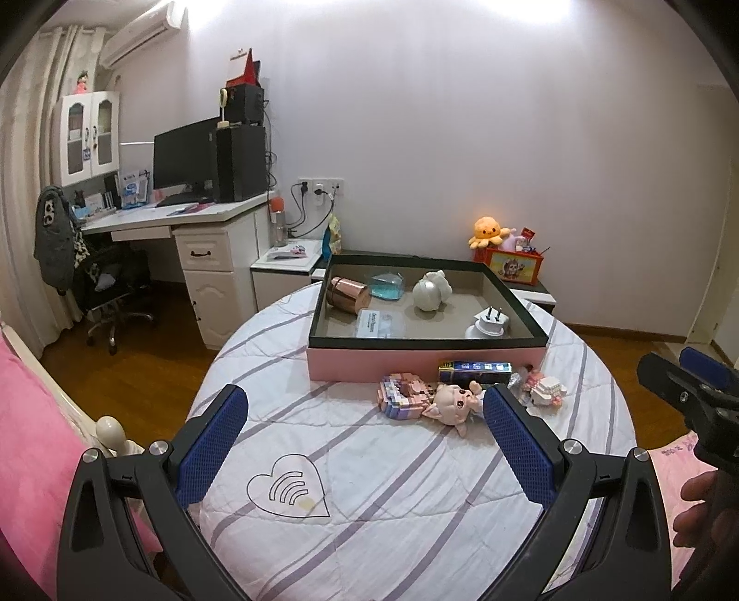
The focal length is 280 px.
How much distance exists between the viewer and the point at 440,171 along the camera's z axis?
1.290m

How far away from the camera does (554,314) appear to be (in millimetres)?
1565

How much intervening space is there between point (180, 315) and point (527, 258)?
2.072 m

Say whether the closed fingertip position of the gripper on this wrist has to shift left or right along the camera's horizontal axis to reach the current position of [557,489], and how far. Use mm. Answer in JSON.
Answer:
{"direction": "right", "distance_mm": 53}

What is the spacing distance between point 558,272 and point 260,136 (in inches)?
72.55

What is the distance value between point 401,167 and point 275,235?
742mm

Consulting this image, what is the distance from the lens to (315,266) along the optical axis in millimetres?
1315

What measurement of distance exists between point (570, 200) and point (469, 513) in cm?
169.8

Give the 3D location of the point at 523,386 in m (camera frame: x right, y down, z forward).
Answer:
(0.190, 0.096, 0.288)

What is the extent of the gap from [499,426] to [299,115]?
1577 millimetres

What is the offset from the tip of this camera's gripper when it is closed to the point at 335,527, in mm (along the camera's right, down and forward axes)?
(-20, 130, 32)

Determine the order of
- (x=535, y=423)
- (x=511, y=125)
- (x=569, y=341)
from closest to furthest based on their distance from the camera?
(x=535, y=423) < (x=569, y=341) < (x=511, y=125)

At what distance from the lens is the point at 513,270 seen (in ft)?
4.140

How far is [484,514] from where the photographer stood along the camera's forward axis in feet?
0.548

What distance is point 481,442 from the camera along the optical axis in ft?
0.767

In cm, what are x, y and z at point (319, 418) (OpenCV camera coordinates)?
(-4.1, 10.9, 25.7)

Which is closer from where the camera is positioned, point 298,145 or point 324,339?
point 324,339

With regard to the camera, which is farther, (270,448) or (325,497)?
(270,448)

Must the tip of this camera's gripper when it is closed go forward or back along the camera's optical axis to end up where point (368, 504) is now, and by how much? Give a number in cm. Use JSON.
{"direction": "forward", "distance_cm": 5.1}

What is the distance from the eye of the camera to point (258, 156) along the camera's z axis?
3.981 ft

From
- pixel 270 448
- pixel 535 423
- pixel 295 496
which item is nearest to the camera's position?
pixel 535 423

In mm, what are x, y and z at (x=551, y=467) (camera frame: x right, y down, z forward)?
(52, 45, 56)

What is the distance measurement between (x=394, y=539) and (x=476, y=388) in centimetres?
16.4

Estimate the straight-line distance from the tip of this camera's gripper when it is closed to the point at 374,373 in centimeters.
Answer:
17.3

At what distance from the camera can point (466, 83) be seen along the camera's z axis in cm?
103.3

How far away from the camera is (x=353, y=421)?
10.14 inches
